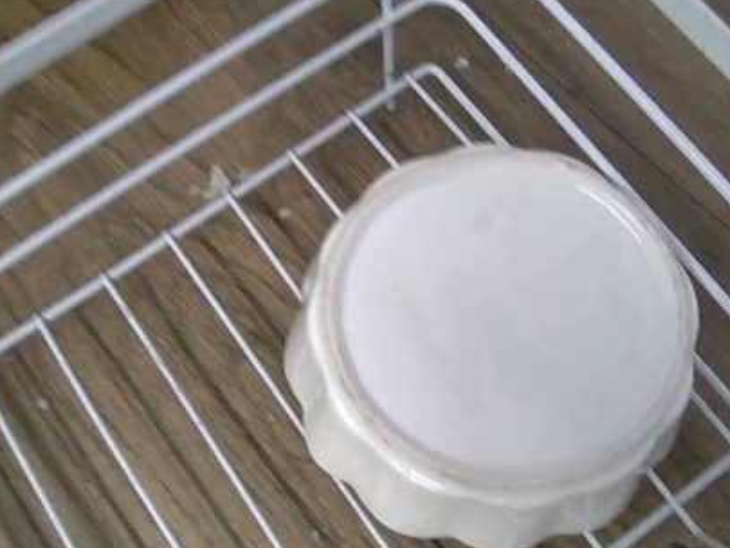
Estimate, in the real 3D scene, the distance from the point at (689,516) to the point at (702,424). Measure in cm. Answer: 3.8 centimetres
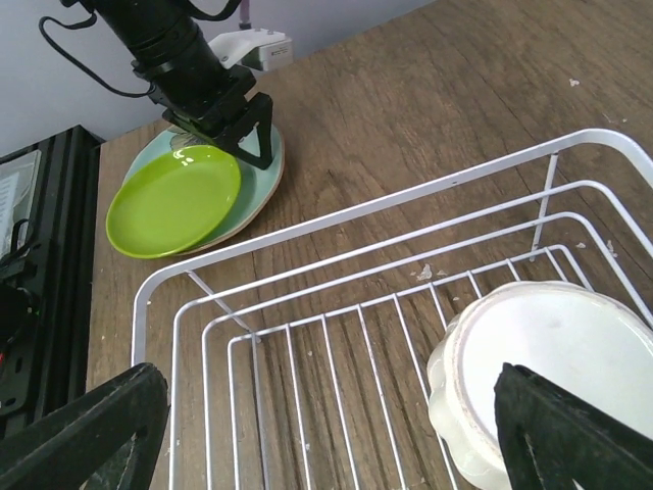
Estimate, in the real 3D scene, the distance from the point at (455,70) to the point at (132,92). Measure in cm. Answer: 44.5 centimetres
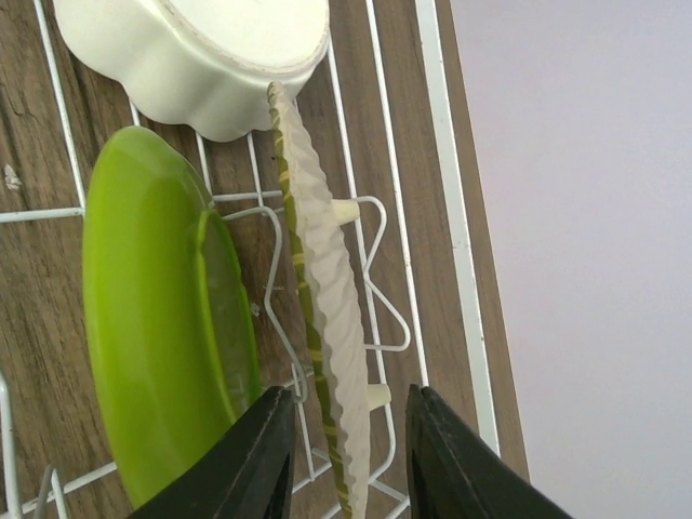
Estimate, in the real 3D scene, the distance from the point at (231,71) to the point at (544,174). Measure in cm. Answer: 36.6 centimetres
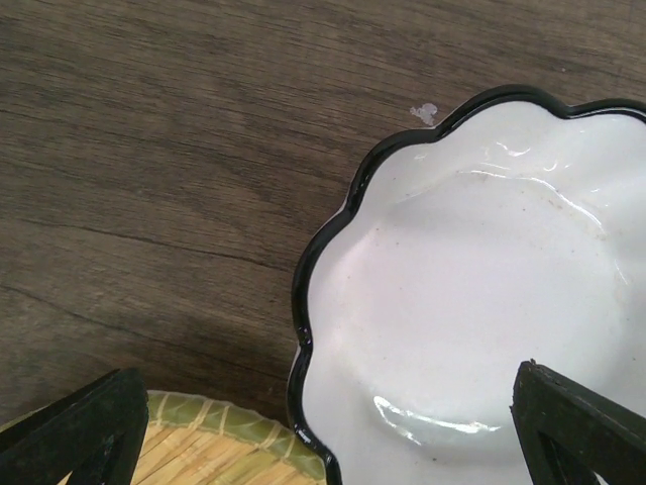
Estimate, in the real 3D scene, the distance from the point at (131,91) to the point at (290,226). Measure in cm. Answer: 7.3 centimetres
